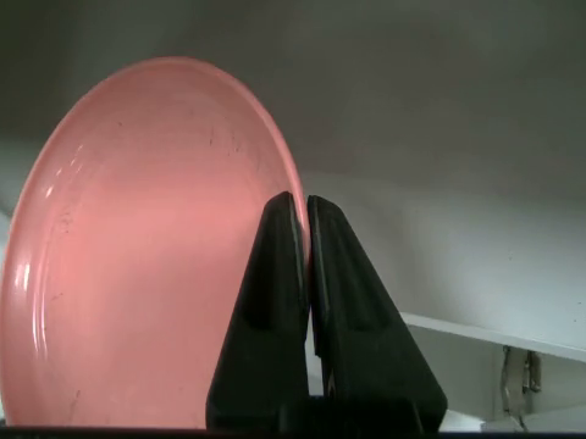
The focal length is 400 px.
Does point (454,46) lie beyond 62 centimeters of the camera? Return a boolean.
false
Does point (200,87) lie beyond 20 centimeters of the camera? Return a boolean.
false
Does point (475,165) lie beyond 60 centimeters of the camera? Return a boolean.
false
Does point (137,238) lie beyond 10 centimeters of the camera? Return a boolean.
true
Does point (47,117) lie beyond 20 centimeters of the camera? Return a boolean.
true
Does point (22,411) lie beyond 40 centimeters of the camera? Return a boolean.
false
